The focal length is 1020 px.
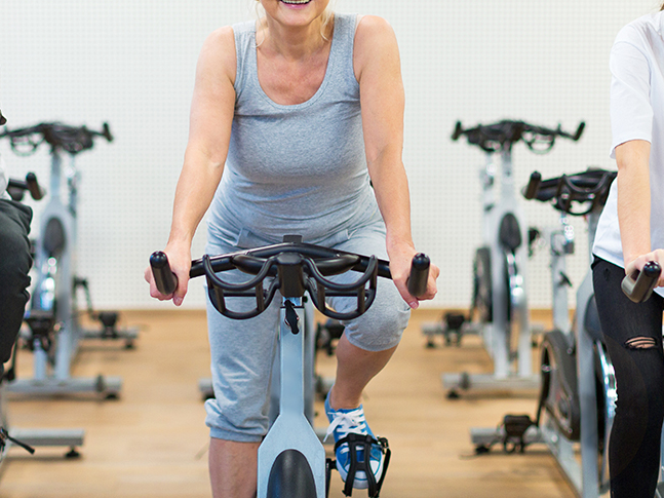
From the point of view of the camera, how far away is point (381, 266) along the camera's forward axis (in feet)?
5.42

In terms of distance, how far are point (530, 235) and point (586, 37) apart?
159 cm

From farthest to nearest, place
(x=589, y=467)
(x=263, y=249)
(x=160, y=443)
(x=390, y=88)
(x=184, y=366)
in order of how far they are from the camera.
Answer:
(x=184, y=366) → (x=160, y=443) → (x=589, y=467) → (x=390, y=88) → (x=263, y=249)

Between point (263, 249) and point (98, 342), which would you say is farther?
point (98, 342)

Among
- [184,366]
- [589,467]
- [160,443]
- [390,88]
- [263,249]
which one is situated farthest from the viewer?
[184,366]

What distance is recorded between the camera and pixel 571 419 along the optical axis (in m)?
3.01

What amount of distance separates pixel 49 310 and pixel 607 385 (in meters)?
2.13

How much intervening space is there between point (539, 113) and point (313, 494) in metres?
3.82

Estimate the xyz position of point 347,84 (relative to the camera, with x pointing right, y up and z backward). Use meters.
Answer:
(0.03, 0.32, -2.01)

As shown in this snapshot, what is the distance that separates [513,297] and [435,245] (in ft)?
4.44

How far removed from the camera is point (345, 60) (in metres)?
2.01

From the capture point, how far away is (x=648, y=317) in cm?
205

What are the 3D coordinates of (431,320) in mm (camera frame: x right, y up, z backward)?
(506, -366, -5266)

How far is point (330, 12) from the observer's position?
2.04 metres

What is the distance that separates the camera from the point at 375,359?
7.14 ft

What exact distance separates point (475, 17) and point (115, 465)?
2.96 metres

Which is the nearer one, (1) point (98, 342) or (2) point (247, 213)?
(2) point (247, 213)

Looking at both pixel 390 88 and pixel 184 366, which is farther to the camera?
pixel 184 366

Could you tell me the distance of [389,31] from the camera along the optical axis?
202 cm

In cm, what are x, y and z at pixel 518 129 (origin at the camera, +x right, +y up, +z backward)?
(71, 46, -393)

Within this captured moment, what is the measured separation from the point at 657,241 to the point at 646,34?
0.42 meters

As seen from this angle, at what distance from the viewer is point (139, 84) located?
5.09m

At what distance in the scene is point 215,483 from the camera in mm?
2066
